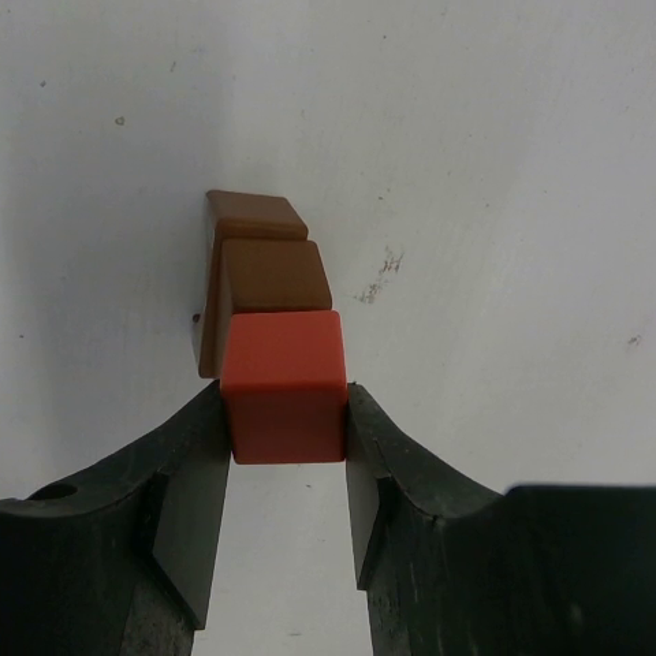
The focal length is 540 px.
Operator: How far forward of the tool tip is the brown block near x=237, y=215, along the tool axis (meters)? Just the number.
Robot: 0.051
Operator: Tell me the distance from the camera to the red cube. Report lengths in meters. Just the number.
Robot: 0.125
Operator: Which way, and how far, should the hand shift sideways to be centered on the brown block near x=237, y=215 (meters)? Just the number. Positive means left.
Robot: 0.017
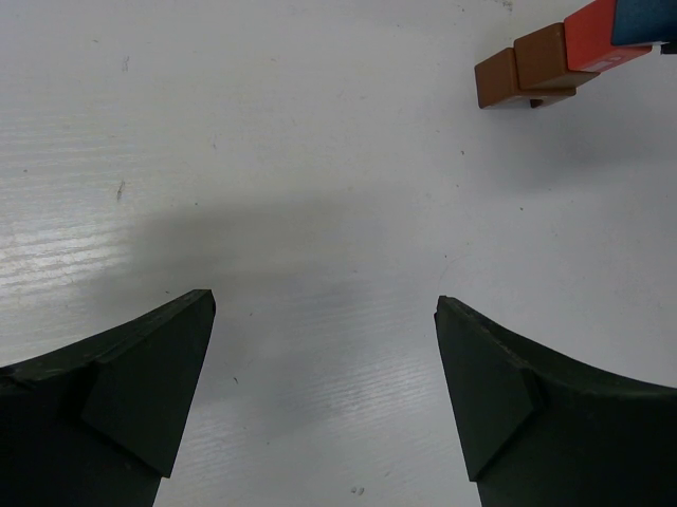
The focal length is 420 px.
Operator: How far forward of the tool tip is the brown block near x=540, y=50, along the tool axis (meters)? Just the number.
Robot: 0.167
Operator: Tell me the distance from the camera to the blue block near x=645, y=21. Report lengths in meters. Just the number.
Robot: 0.197
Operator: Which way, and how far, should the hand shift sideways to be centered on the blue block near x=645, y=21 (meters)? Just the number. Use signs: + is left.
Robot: -0.152
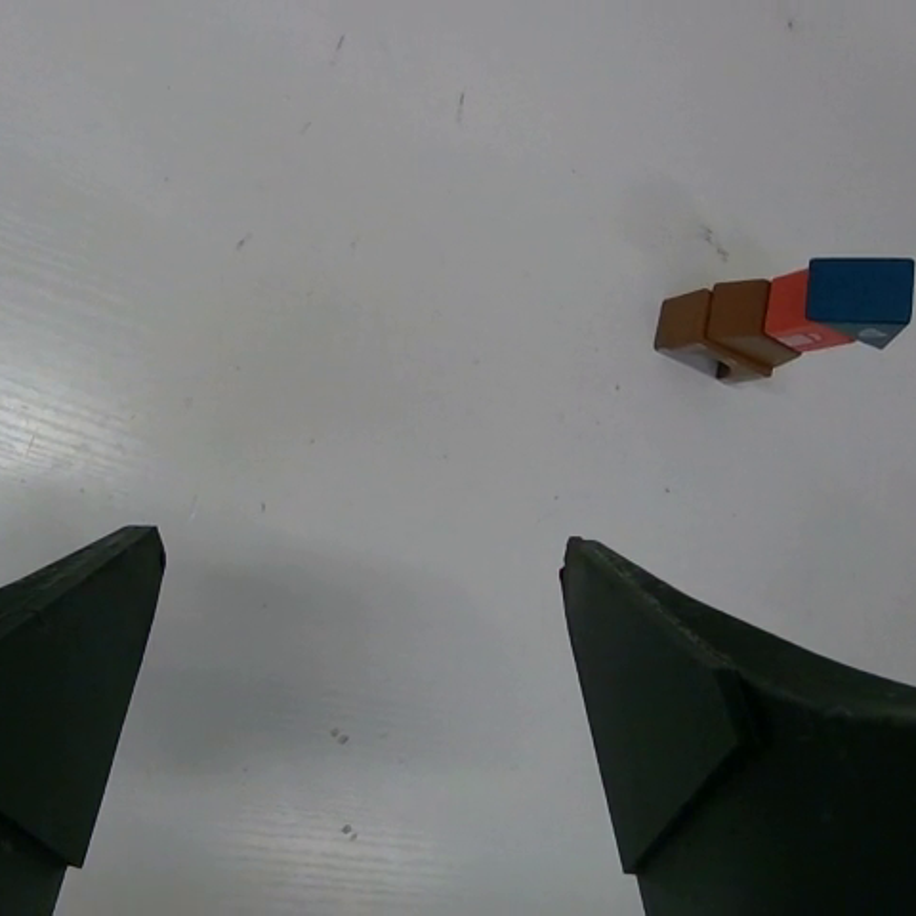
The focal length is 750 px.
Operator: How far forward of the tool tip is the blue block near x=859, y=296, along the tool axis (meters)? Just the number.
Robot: 0.183
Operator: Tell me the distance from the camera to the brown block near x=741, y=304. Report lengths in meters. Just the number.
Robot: 0.372
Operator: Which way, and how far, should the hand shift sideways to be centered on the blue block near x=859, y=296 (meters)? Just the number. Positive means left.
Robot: -0.211
